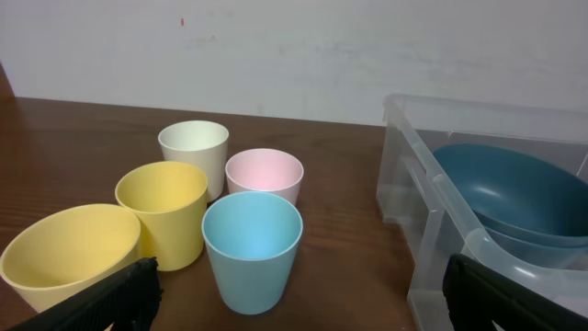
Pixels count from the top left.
**Question:** Suppose the yellow cup at (160, 191) gets carried past the blue cup at (252, 222) to its far side. Would it go right or left across the image?
a. left
b. right
**Answer:** b

**Question:** If someone blew on the container at (434, 123) from the side facing away from the middle of the photo, which way would it drift in the image, left or right?
a. left
b. right
**Answer:** a

**Question:** From the camera's view, which of the two is not the rightmost: the yellow cup at (160, 191) or the blue cup at (252, 222)?
a. the blue cup
b. the yellow cup
**Answer:** b

